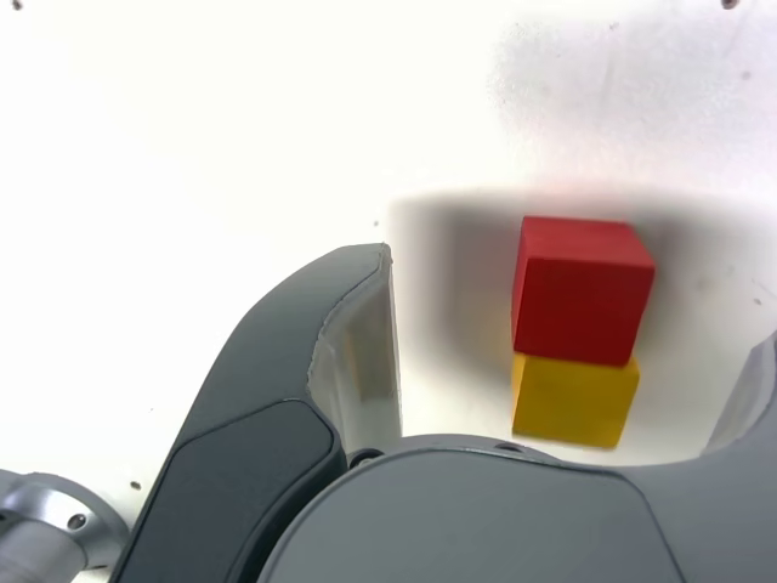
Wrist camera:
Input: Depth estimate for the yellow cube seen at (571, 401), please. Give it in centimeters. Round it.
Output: About 18 centimeters from the camera.
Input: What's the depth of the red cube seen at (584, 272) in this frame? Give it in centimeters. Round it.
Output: I'd estimate 15 centimeters.
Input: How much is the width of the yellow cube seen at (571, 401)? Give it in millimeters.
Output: Something like 41 millimeters.
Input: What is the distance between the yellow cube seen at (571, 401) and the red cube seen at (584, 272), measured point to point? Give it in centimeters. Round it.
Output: Looks like 5 centimeters.
